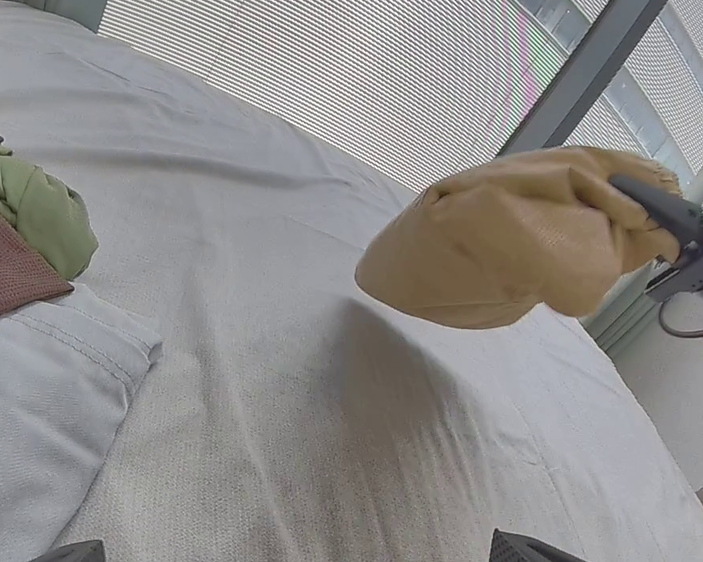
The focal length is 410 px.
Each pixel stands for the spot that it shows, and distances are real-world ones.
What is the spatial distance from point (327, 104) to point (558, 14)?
839mm

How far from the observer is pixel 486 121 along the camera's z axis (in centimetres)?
137.6

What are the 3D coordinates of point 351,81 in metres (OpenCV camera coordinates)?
(0.010, -0.591, 1.186)

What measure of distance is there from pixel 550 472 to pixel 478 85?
122.8 cm

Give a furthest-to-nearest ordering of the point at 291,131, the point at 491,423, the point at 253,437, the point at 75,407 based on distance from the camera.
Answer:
the point at 291,131 → the point at 491,423 → the point at 253,437 → the point at 75,407

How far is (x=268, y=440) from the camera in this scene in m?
0.248

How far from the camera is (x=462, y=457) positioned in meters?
0.354

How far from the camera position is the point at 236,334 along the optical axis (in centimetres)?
30.7

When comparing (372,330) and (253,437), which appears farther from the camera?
(372,330)

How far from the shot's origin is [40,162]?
317 millimetres

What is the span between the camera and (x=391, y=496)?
27.1cm

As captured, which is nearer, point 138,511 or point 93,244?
point 138,511

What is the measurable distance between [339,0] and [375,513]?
4.027 ft

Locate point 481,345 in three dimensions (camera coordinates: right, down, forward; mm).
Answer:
(188, 89, 587)

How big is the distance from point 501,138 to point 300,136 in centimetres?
78.7

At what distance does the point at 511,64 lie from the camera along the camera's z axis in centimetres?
128.0

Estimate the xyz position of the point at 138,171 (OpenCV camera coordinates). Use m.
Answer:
(-0.225, -0.124, 0.408)

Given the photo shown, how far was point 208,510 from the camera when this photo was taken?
187 millimetres

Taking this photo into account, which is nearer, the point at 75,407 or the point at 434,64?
the point at 75,407

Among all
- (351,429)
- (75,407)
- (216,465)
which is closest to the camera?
(75,407)

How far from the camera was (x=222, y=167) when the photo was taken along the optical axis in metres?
0.534

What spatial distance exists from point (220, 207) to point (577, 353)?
0.903 meters

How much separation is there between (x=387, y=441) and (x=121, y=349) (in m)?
0.212
